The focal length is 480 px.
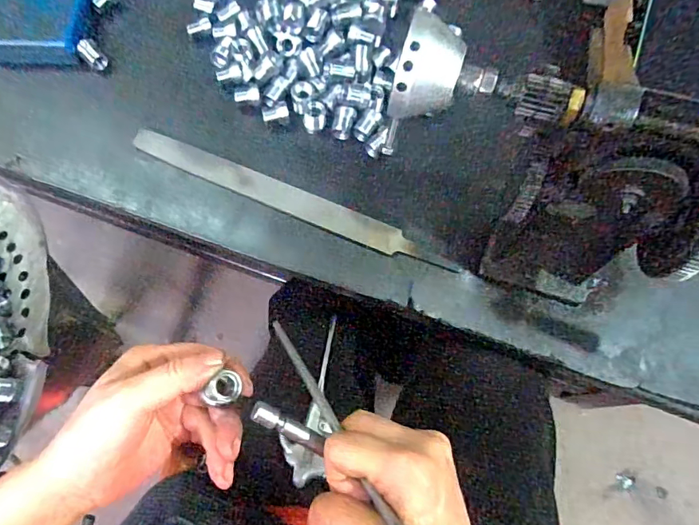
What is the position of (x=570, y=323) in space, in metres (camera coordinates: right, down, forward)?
(0.172, 0.048, 0.404)

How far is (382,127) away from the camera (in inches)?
16.79

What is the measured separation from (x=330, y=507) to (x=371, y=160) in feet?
0.93

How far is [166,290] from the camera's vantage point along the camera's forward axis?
3.179ft

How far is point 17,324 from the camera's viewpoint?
1.317 feet

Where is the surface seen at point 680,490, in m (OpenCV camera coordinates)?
(0.570, 0.397, 0.909)

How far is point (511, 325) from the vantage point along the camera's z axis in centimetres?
40.4

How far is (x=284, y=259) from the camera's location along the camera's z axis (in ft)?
1.35

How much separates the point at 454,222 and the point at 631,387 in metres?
0.18

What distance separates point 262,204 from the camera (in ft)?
1.36

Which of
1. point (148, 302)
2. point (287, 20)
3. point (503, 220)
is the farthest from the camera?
point (148, 302)

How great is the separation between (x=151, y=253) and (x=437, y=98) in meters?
0.83

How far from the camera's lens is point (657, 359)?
400 mm

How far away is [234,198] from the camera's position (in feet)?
1.37

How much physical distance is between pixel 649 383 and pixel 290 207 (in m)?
0.31

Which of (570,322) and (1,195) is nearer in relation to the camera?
(570,322)

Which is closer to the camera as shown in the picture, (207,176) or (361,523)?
(361,523)

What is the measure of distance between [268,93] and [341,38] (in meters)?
0.08

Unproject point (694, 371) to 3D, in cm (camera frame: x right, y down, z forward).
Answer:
(25.9, 8.3, 39.8)

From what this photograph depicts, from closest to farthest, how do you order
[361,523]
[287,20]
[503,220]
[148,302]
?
[361,523] < [503,220] < [287,20] < [148,302]

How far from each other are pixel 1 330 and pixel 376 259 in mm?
331

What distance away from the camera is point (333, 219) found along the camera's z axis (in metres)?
0.41

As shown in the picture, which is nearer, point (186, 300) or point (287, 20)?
point (287, 20)
